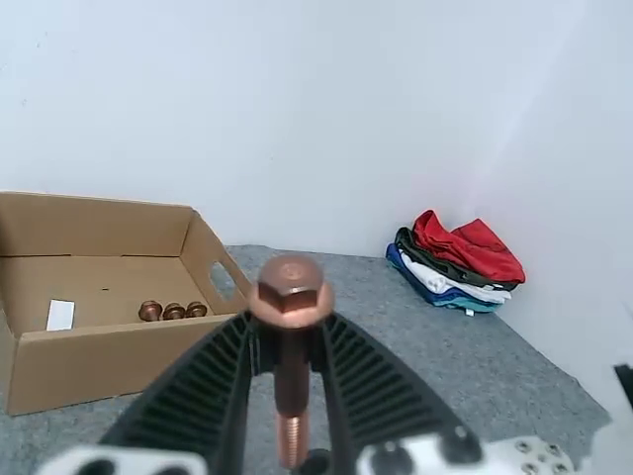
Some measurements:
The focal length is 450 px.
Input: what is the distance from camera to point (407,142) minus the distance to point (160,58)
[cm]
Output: 23.0 cm
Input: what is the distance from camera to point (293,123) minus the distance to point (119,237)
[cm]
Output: 9.9 cm
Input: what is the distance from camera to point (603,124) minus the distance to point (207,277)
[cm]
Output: 18.0 cm
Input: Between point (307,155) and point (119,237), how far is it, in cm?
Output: 26.2 cm
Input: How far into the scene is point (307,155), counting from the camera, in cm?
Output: 60.7 cm
